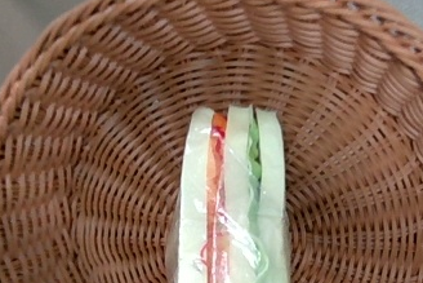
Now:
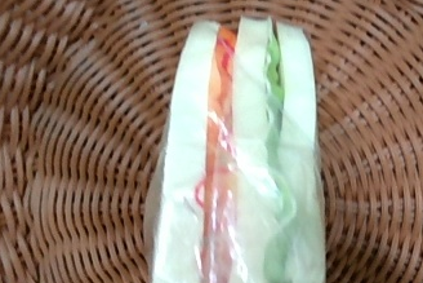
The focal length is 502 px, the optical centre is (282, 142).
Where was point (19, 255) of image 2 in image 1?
[71, 275]
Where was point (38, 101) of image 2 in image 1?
[77, 159]
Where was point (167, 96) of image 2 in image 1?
[176, 159]
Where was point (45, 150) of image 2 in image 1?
[86, 197]
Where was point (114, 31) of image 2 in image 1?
[133, 107]
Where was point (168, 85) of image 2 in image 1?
[177, 151]
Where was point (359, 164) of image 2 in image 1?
[322, 208]
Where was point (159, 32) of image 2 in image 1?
[168, 109]
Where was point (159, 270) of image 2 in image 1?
out of view
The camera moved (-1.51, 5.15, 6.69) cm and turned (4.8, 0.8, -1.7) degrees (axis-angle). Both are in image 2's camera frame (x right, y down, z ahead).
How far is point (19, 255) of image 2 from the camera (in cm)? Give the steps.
In image 1: (71, 275)
Lens distortion: small
With the camera's turn undone = (71, 275) rotated by (-4.8, -0.8, 1.7) degrees = (52, 315)
Parallax in y = 315 - 255 = 60 px
Pixels from centre = 315 - 142 = 173 px
Depth = (focal length * move down - pixels from centre * move ahead) / parallax = (502 * 5.15 - 173 * 6.69) / 60 = (2585.3 - 1157.37) / 60 = 1427.93 / 60 = 23.8 cm
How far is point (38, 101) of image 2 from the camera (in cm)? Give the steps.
In image 1: (77, 159)
Lens distortion: small
With the camera's turn undone = (77, 159) rotated by (-4.8, -0.8, 1.7) degrees = (66, 195)
Parallax in y = 195 - 101 = 94 px
Pixels from centre = 195 - 142 = 53 px
Depth = (focal length * move down - pixels from centre * move ahead) / parallax = (502 * 5.15 - 53 * 6.69) / 94 = (2585.3 - 354.57) / 94 = 2230.73 / 94 = 23.7 cm
